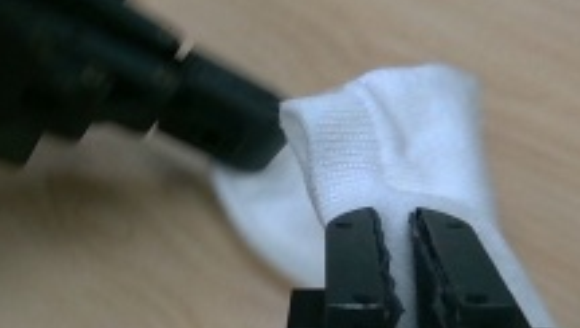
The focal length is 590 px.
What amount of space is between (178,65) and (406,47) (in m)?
0.106

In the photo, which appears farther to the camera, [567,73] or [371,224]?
[567,73]

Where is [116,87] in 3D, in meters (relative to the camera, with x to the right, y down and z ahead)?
(-0.048, -0.021, 0.172)

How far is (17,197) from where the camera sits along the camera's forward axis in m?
0.213

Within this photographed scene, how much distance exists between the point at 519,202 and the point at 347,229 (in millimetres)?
110

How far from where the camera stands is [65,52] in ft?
0.525

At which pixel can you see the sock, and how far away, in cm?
(385,138), 13.0 cm

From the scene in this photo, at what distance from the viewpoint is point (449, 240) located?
90 millimetres

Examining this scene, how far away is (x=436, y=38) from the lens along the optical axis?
0.819 feet

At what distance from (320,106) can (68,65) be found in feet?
0.228

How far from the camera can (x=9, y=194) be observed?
21.5 centimetres

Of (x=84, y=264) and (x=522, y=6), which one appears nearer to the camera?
(x=84, y=264)

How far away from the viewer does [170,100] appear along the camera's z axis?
17.9cm

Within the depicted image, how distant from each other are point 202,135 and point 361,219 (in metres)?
0.095

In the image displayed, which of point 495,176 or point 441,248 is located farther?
point 495,176

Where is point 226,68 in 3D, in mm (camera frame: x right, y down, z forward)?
(-19, -30, 191)

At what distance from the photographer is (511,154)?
0.200 meters

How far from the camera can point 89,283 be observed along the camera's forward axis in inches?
7.24
